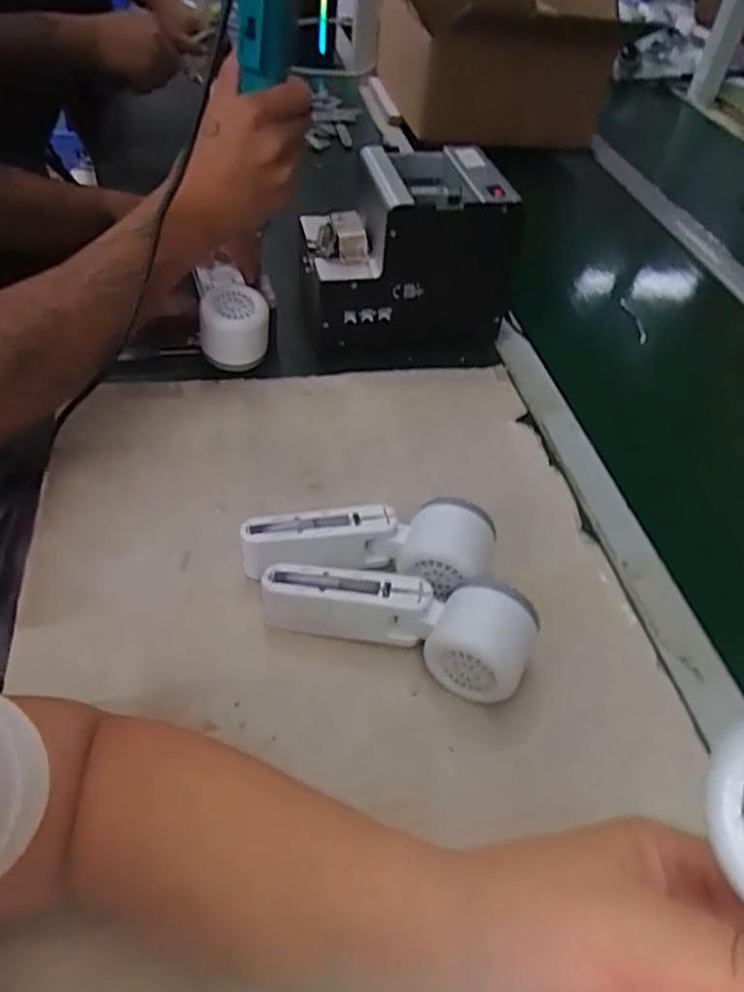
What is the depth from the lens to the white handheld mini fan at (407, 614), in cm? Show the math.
Edge pixels: (264, 575), (530, 658)
Actual size across the view ~ 17.2 cm
Size in pixels = sqrt((530 - 264)**2 + (658 - 575)**2) = 279 px
Focal length ~ 690 px
Distance from the camera = focal length * actual size / size in pixels = 690 * 17.2 / 279 = 42.5 cm
